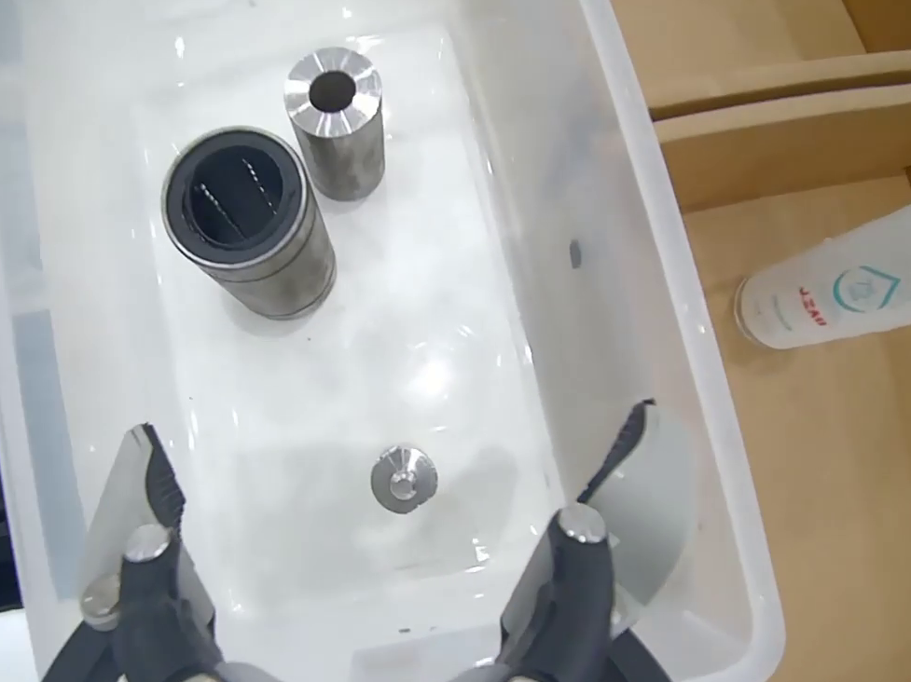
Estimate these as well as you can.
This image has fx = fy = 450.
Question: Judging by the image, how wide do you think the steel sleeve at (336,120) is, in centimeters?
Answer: Something like 3.5 cm.

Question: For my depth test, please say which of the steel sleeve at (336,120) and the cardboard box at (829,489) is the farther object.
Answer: Looks like the cardboard box.

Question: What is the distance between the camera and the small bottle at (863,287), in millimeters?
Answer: The depth is 141 mm.

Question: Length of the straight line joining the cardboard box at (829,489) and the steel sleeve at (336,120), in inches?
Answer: It comes to 10.8 in.

